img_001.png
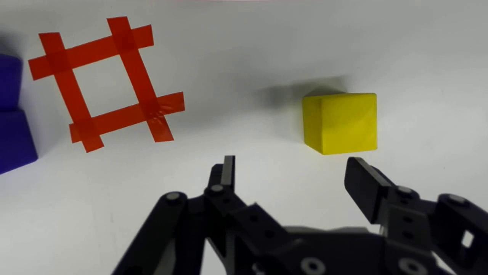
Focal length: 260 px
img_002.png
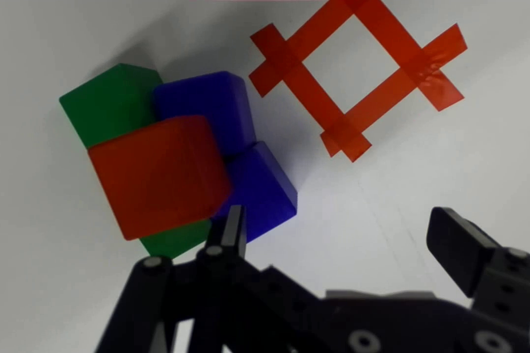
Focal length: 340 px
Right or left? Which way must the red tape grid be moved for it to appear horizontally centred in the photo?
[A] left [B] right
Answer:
A
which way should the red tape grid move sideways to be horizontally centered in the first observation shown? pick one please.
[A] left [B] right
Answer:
B
